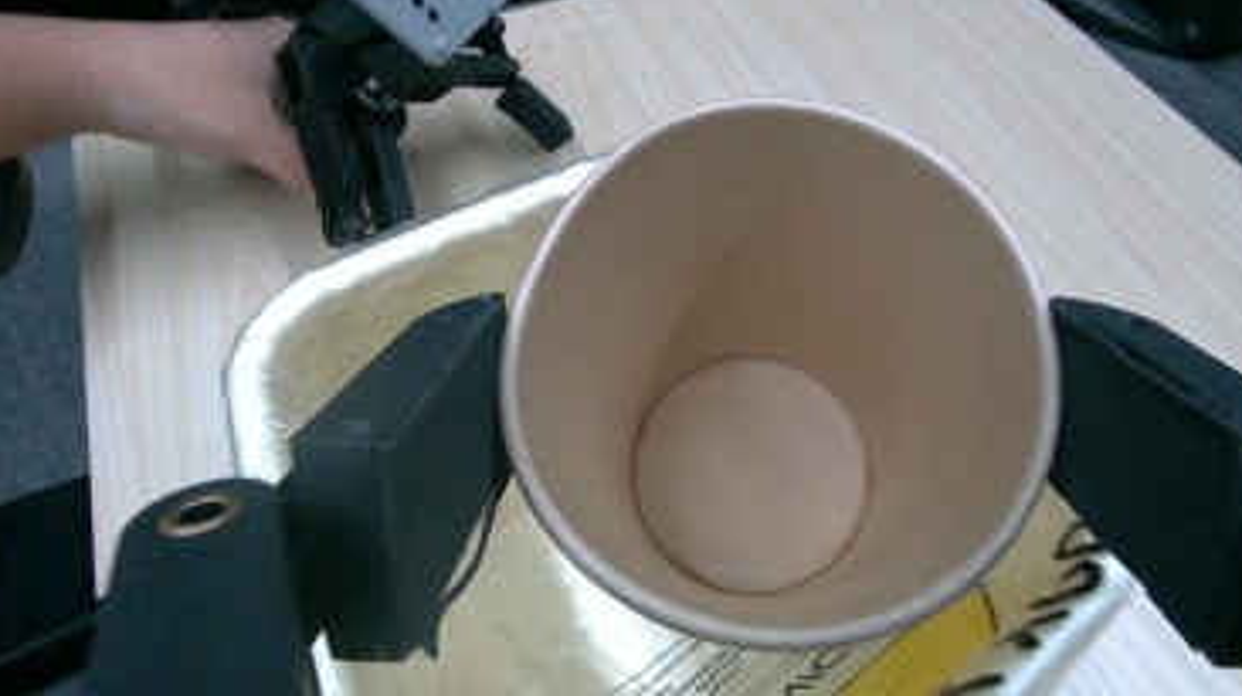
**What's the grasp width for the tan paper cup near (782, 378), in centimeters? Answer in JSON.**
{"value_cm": 7}

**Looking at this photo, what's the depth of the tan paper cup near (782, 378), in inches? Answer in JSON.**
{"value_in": 7}

